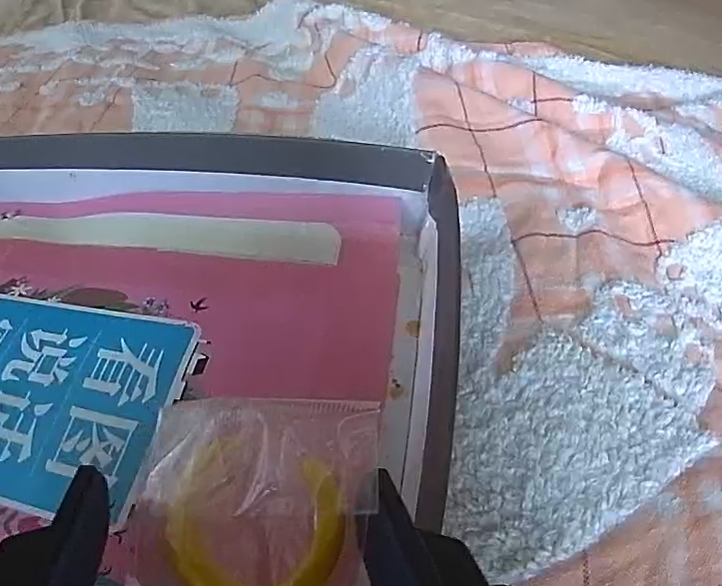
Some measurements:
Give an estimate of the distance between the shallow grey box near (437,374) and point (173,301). 10.9 centimetres.
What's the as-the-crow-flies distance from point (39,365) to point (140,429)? 4.9 centimetres.
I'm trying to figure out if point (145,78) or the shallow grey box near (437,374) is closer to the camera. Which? The shallow grey box near (437,374).
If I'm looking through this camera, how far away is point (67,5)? 60.6 centimetres.
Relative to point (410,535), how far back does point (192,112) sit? 25.4 centimetres.
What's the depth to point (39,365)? 19.3 centimetres.
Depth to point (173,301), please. 22.3 centimetres.
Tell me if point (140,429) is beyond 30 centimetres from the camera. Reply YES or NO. NO.
